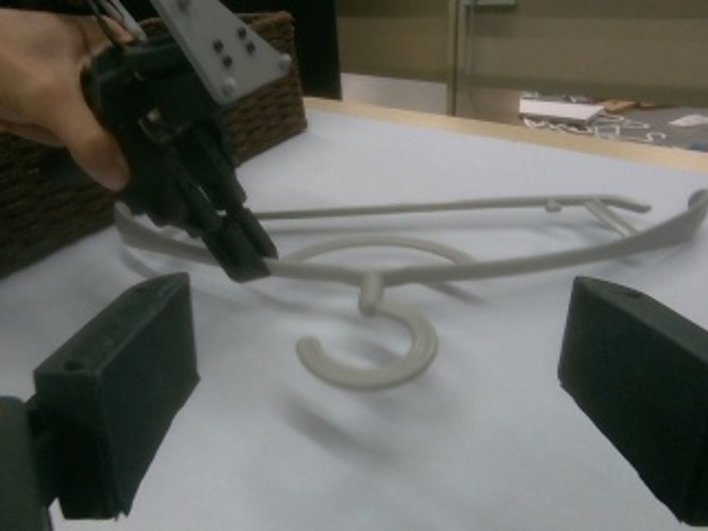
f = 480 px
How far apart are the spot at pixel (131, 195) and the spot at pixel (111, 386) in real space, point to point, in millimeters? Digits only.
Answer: 178
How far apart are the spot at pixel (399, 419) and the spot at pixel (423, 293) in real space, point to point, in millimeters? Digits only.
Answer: 91
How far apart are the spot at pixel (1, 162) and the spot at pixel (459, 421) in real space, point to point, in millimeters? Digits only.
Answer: 344
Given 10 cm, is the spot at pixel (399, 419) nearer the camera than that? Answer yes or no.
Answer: No.
